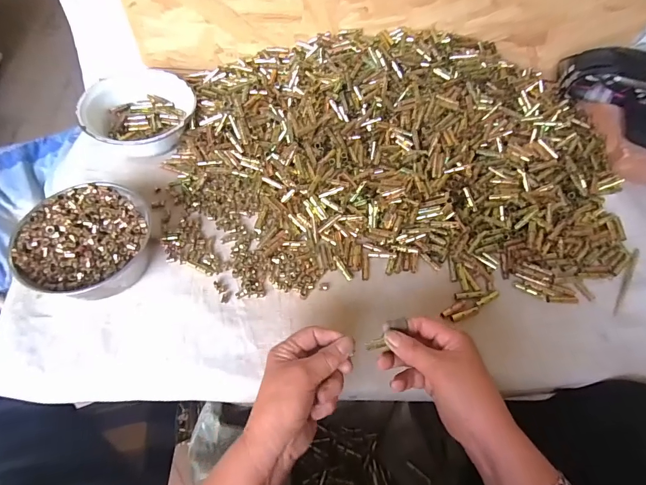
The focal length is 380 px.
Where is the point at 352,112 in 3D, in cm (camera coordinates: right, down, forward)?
(5.1, -22.3, 64.1)

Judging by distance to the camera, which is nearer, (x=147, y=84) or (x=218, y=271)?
(x=218, y=271)

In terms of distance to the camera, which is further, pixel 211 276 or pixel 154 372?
pixel 211 276

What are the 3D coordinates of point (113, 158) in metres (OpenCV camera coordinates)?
(-0.342, -0.137, 0.605)

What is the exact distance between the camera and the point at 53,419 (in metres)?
0.466

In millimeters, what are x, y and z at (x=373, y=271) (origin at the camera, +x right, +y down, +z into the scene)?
(70, 39, 533)

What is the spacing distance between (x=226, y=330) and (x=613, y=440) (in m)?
0.483

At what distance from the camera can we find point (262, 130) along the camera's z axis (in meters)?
0.622

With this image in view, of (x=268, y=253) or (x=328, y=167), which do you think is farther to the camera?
(x=328, y=167)

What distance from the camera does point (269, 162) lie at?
1.990 feet

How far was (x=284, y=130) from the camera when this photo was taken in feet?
2.038

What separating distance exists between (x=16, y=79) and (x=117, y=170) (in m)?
1.487

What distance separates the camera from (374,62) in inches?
24.98

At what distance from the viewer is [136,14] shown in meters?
0.615

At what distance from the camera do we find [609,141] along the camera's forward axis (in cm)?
61.6

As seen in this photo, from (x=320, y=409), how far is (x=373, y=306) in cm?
17.5

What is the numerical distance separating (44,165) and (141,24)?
1.193 ft

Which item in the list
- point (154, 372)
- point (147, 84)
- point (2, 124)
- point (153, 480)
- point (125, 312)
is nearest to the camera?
point (154, 372)

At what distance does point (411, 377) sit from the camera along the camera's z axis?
395 millimetres

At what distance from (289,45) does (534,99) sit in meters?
0.428

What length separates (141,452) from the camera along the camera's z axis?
54.6 cm

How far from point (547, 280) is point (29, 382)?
2.149 ft

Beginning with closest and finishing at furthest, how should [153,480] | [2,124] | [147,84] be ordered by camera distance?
[153,480] → [147,84] → [2,124]
